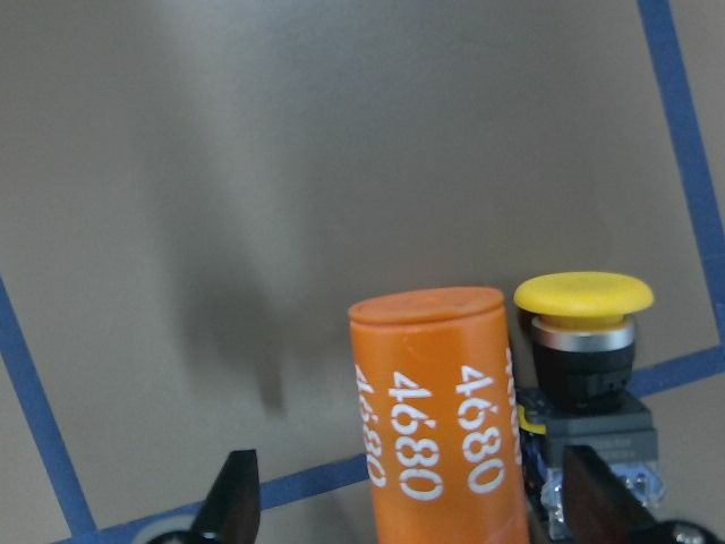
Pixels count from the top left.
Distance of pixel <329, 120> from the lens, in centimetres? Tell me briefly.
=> Looking through the camera, pixel <329, 120> is about 17.7 centimetres away.
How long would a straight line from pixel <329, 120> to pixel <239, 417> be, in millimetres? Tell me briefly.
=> The distance of pixel <329, 120> from pixel <239, 417> is about 108 millimetres.
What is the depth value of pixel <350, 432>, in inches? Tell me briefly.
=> The camera sees pixel <350, 432> at a depth of 7.4 inches.
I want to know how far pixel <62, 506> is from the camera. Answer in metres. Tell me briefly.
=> Measured from the camera, pixel <62, 506> is 0.190 metres away.
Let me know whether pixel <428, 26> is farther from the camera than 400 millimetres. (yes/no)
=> No
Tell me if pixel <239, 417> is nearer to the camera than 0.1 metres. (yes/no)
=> No
